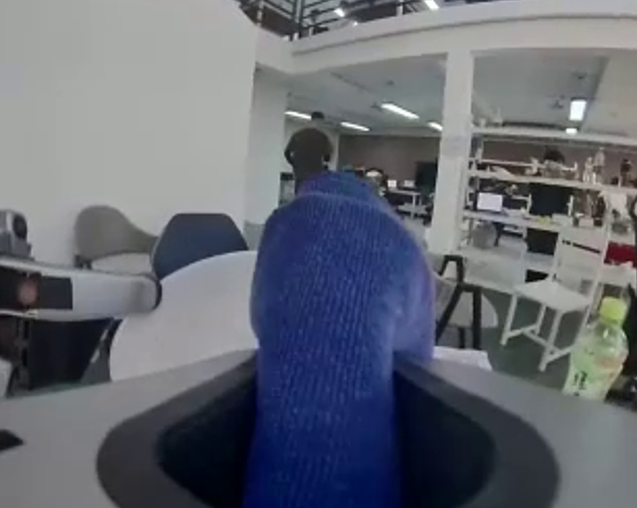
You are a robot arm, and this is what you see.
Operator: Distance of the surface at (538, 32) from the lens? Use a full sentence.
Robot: In camera coordinates, the surface at (538, 32) has a depth of 77.2in.
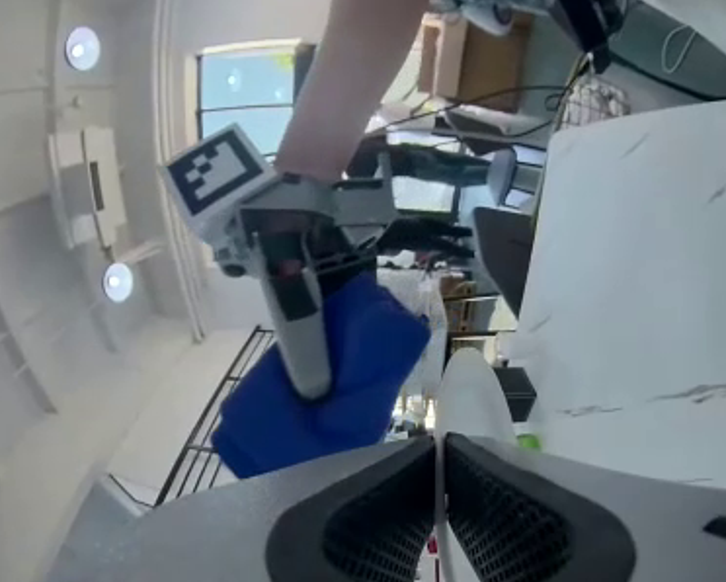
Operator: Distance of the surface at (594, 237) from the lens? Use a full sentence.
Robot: In camera coordinates, the surface at (594, 237) has a depth of 13.5in.
